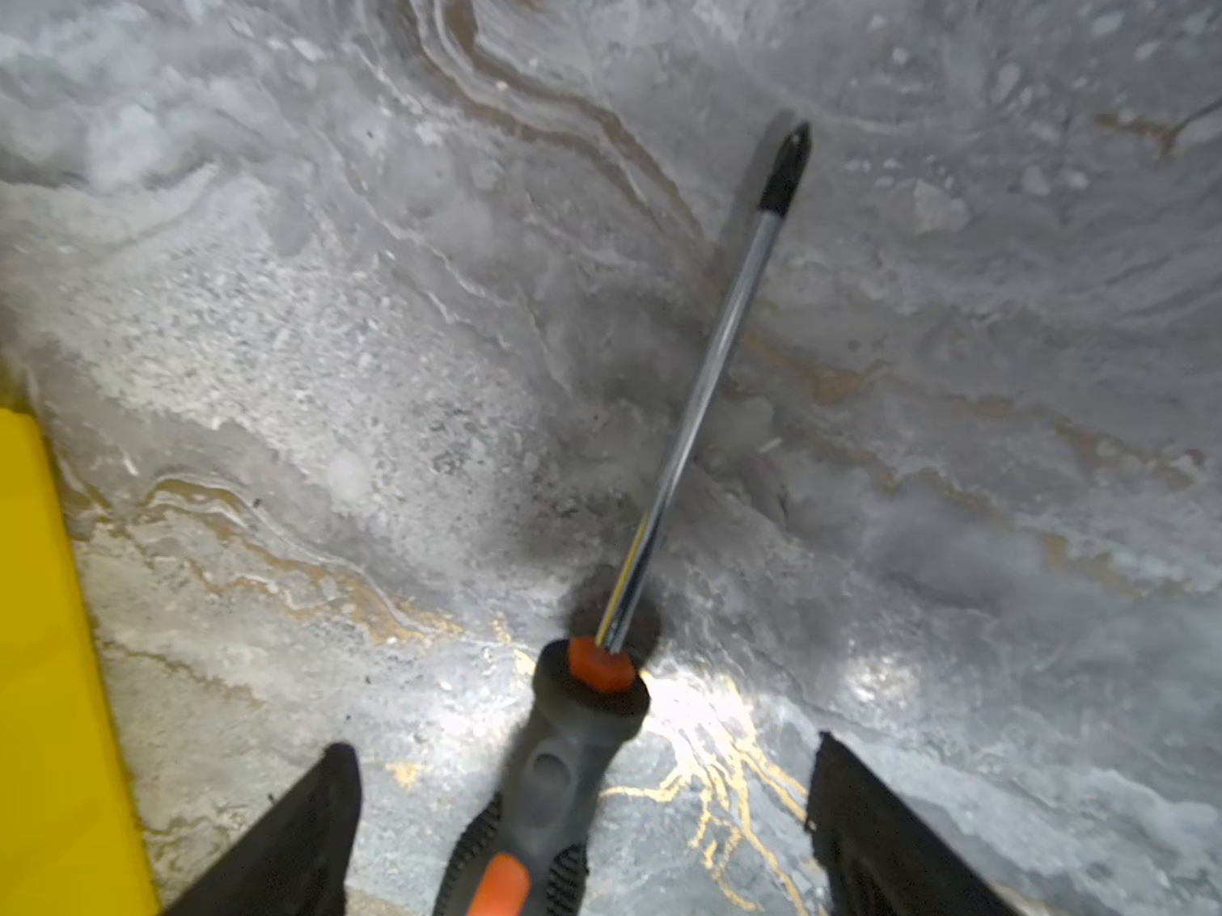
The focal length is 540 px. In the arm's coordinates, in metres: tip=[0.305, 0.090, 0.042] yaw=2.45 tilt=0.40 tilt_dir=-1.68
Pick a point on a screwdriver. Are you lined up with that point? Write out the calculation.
Screwdriver: at (509, 895)
Spot straight below the gripper: (595, 738)
Gap right in the picture: about -0.017 m
Gap up in the picture: about -0.032 m
Picture right, in the arm's axes = (cos(yaw), sin(yaw)) = (cos(2.45), sin(2.45)) = (-0.770, 0.638)
Picture up, in the arm's axes = (-sin(yaw), cos(yaw)) = (-0.638, -0.770)
Move = gap right * picture right + gap up * picture up = -0.017 * (-0.770, 0.638) + (-0.032) * (-0.638, -0.770) = (0.034, 0.014) m
Target = tip + move = (0.305, 0.090) + (0.034, 0.014) = (0.339, 0.104) m
Length of the move = sqrt(0.034^2 + 0.014^2) = 0.037 m
Lined up (within 0.02 m)? 0.037 >= 0.02, so no
